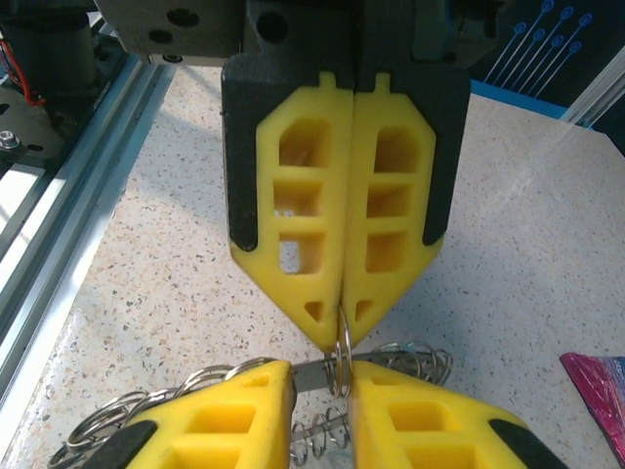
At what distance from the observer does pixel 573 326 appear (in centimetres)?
34.9

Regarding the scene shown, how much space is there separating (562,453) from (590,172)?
1.476ft

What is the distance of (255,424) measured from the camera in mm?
63

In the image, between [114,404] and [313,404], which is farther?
[313,404]

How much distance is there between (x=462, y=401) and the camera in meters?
0.070

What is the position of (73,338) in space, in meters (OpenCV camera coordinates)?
(-0.141, 0.059, 0.222)

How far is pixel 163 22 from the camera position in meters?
0.083

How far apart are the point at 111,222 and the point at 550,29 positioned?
27.78 inches

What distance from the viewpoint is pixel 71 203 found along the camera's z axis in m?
0.280

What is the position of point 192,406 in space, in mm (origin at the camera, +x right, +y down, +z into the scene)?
(-22, 31, 69)

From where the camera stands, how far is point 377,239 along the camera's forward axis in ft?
0.314

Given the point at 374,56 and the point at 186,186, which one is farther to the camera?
the point at 186,186

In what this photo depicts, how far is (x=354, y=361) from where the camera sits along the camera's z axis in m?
0.089

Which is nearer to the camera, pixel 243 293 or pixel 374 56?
pixel 374 56

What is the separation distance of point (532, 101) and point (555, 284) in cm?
47.5

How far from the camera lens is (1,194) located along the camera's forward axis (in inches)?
10.45

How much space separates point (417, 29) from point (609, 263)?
1.560 ft
